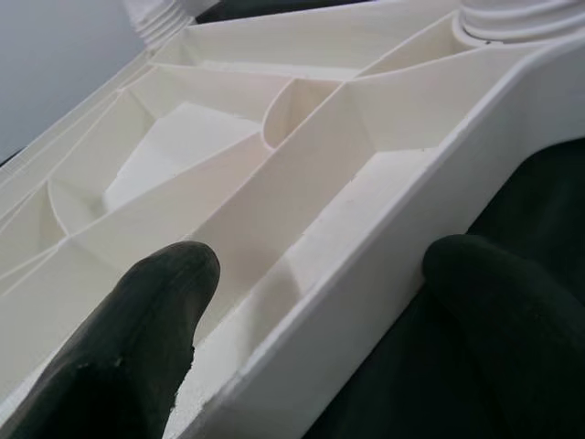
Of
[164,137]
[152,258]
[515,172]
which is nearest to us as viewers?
[152,258]

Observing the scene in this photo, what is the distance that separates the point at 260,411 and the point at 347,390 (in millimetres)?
31

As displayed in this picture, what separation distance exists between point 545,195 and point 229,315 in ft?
0.353

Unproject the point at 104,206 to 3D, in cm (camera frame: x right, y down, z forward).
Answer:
(-12.0, -0.6, 23.2)

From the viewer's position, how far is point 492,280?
0.243 feet

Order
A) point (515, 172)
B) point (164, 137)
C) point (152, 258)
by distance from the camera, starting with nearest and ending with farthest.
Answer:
point (152, 258) < point (515, 172) < point (164, 137)

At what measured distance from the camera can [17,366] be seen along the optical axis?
14.4 centimetres

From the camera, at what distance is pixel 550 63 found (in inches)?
3.59

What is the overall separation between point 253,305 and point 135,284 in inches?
2.60

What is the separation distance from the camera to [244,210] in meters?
0.129

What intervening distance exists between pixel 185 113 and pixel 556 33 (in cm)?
23.6

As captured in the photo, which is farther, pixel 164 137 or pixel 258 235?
pixel 164 137

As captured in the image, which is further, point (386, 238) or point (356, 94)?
point (356, 94)

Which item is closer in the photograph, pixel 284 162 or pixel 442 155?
pixel 442 155

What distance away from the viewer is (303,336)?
0.077 m

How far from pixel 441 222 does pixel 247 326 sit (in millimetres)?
72

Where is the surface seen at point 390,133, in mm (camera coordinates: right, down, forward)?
(37, -32, 143)

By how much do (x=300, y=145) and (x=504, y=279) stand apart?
0.083 meters

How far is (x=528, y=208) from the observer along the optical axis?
0.104 m

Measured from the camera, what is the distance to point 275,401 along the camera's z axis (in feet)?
0.259

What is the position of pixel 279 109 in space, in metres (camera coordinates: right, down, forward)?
(-0.007, -0.047, 0.163)

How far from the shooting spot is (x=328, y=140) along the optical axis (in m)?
0.139

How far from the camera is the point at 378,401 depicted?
92 mm
